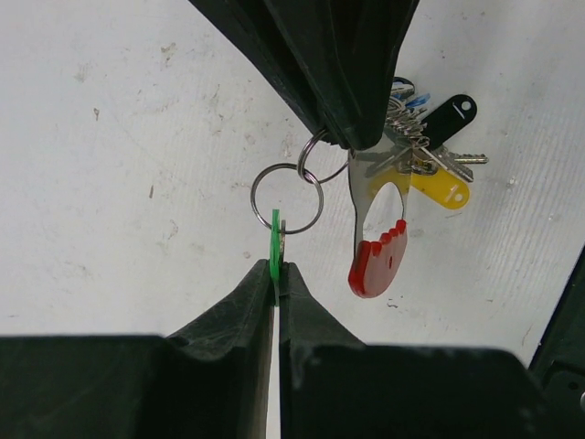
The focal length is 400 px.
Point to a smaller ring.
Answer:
[313, 165]

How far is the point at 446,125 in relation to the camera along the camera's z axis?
0.922ft

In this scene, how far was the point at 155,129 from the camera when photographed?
0.36 meters

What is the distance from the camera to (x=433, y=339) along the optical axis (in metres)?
0.31

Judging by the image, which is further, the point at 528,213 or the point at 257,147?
the point at 257,147

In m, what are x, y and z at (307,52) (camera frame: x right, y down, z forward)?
(0.003, -0.038, 0.090)

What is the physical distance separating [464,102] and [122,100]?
0.29 m

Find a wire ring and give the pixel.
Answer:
(286, 198)

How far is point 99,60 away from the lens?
363 millimetres

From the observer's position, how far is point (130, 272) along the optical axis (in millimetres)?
396

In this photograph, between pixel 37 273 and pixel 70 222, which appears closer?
pixel 70 222

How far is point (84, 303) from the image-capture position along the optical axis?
16.65 inches

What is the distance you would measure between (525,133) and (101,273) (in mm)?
401

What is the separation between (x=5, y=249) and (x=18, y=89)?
0.590 ft

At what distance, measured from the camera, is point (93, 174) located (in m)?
0.39

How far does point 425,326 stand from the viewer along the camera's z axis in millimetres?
314

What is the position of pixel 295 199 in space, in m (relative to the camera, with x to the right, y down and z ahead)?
(0.003, -0.016, 0.329)

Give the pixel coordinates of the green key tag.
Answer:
(276, 240)

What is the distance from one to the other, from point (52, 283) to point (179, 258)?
0.17 metres

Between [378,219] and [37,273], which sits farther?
[37,273]
